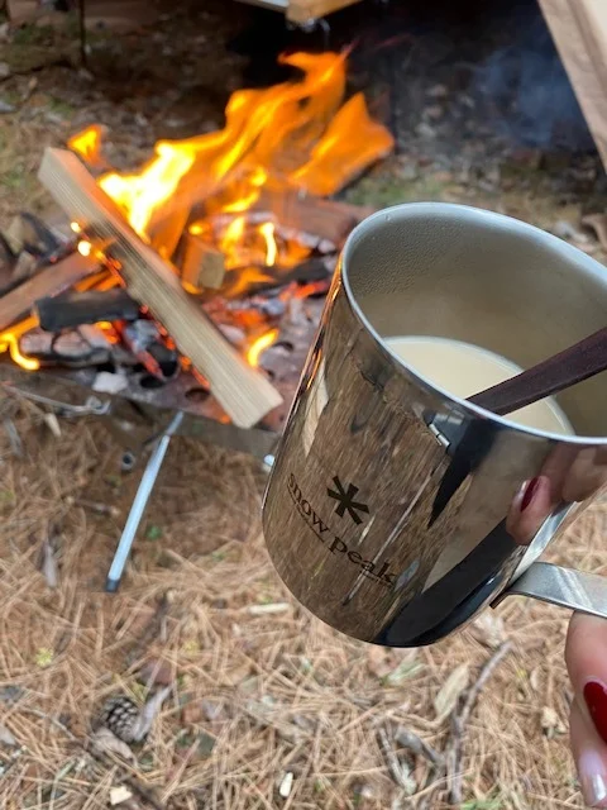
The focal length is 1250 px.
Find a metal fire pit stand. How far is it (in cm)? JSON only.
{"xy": [141, 503], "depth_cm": 110.0}
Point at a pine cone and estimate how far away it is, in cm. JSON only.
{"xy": [119, 716], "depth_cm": 101.2}
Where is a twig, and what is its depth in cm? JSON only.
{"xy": [463, 722], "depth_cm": 104.4}
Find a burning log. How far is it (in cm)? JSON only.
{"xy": [161, 291], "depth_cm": 105.6}
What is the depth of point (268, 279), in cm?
116.9
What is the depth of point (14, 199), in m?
1.450
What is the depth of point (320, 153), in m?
1.467
